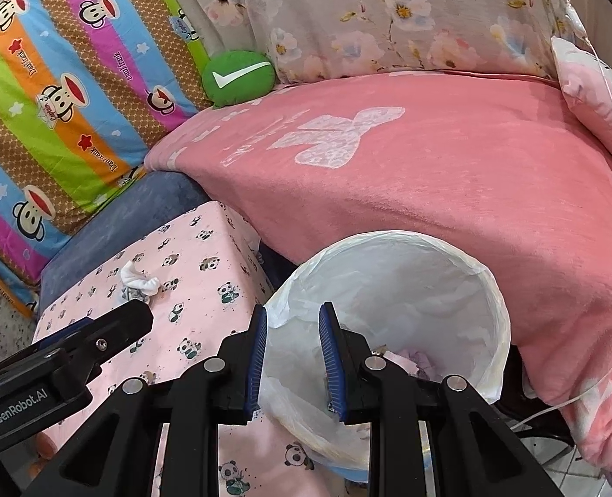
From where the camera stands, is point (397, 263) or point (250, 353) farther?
point (397, 263)

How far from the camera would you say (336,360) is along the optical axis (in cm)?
8.7

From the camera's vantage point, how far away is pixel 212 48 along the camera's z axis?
39.56 inches

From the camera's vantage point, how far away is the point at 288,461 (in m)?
0.172

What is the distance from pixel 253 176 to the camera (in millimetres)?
492

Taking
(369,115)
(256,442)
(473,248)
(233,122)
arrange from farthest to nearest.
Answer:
(233,122)
(369,115)
(473,248)
(256,442)

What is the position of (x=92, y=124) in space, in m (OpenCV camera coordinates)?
(-0.820, -0.485, 0.721)

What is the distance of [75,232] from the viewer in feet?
2.649

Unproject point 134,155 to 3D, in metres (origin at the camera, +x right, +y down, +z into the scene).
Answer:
(-0.726, -0.398, 0.934)

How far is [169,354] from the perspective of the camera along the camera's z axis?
0.286 metres

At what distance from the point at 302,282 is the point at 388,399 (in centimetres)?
23.9

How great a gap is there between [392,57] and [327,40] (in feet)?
0.849

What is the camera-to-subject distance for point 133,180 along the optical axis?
980 millimetres

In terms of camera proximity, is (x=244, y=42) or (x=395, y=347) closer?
(x=395, y=347)

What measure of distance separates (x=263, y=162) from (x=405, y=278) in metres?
0.326

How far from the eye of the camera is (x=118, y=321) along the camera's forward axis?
0.097 m

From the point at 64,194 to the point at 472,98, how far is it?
1342 millimetres

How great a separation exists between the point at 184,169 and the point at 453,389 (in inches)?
33.51

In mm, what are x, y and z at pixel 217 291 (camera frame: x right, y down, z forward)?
(-116, 57, 342)

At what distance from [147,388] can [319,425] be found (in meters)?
0.195

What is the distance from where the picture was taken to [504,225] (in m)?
0.234

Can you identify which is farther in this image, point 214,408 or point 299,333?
point 299,333

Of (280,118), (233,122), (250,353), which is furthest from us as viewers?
(233,122)
